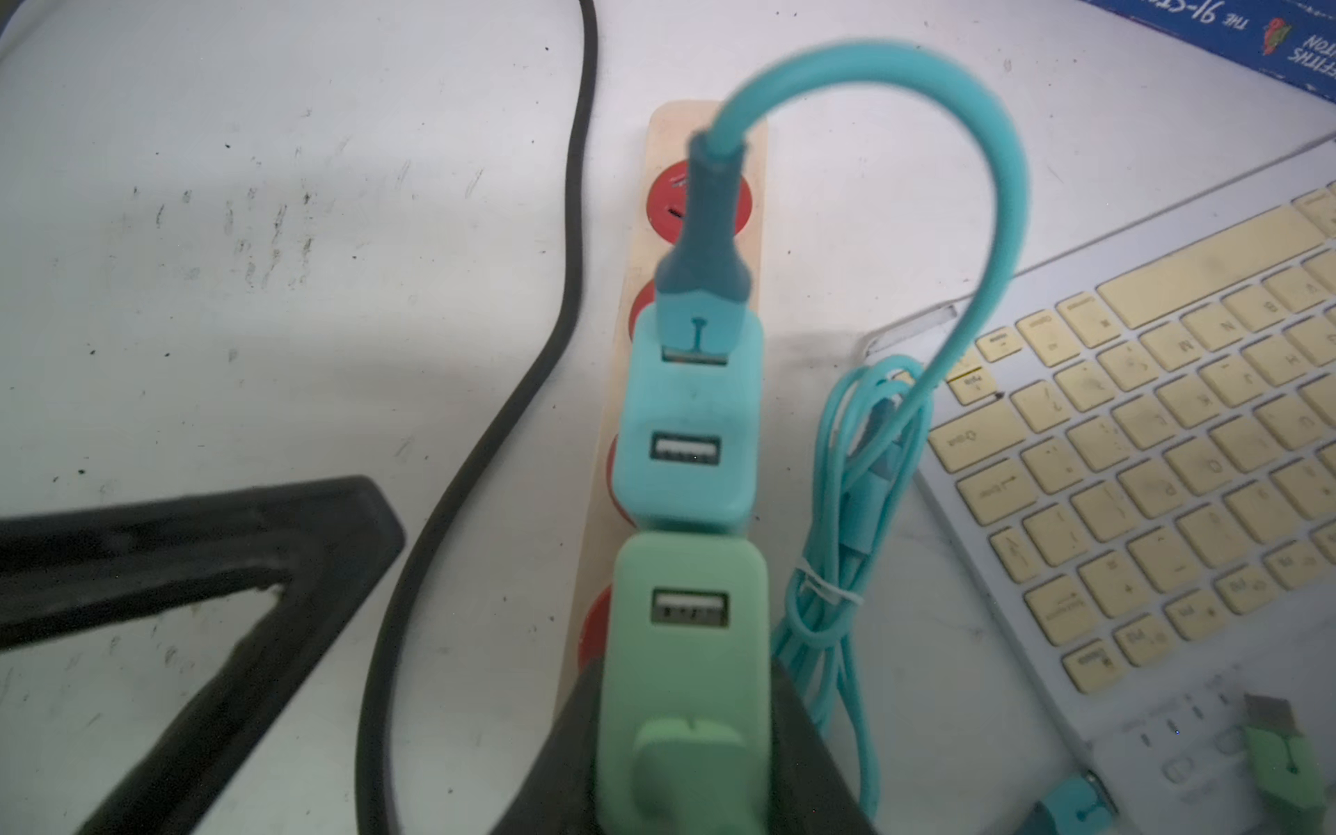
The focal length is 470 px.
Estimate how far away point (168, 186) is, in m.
0.235
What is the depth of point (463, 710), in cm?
14.2
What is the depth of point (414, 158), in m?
0.227
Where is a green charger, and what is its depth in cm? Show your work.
Position in the image: (684, 705)
Endpoints: (602, 682), (769, 687)
Apparent size = sqrt((769 - 602)^2 + (687 - 682)^2) = 167 px
True size: about 2.6 cm
Depth = focal length * true size / apparent size = 470 * 2.6 / 167 = 7.3 cm
